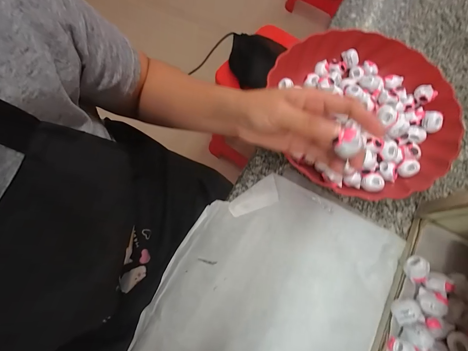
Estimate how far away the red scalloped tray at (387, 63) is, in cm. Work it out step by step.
Opposite edges: (267, 84), (451, 86)
True size ≈ 25.2 cm
Size in pixels = √((451 − 267)² + (86 − 84)²) = 184 px
Focal length ≈ 240 px
Distance = focal length × true size / size in pixels = 240 × 25.2 / 184 = 32.9 cm
